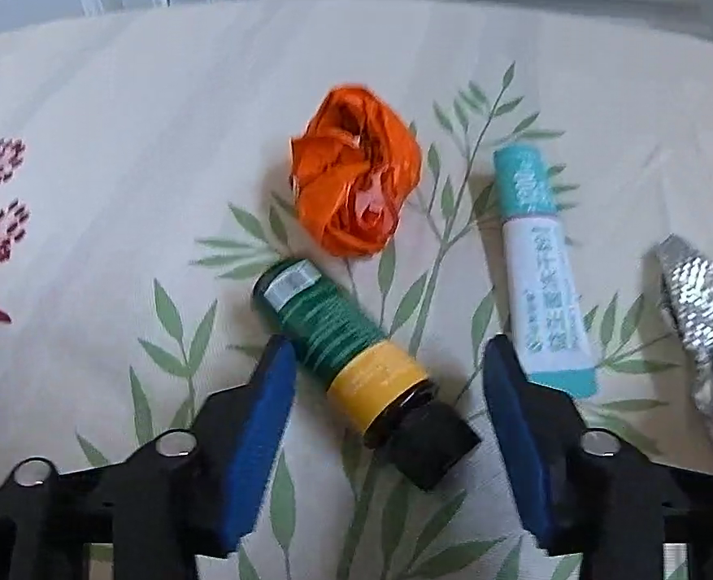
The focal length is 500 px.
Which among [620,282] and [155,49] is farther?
[155,49]

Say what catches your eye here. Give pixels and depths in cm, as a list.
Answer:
- green bottle (345,342): 12.0 cm
- silver foil wrapper (710,326): 11.7 cm
- flowered tablecloth (105,123): 22.8 cm
- crumpled orange bag (357,180): 14.4 cm

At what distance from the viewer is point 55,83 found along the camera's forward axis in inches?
10.57

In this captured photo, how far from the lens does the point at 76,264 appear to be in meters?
0.173

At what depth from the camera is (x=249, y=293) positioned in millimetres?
158

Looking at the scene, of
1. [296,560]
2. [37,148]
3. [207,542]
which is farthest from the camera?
[37,148]

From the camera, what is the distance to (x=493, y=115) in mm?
197

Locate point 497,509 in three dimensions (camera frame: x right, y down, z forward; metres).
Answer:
(0.034, 0.055, 0.113)

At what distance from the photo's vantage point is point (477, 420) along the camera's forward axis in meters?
0.127

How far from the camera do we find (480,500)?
0.377 ft

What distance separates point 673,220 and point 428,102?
4.50 inches

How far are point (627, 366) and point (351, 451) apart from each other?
0.081m

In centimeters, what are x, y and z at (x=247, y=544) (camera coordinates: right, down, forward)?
(-2.8, 6.5, 11.4)

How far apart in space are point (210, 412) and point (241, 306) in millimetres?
66

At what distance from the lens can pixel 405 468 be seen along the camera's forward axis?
11.1 centimetres

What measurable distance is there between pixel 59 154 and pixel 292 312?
18.0 centimetres

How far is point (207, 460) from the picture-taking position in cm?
8.0

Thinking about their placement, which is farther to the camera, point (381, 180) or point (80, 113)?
point (80, 113)
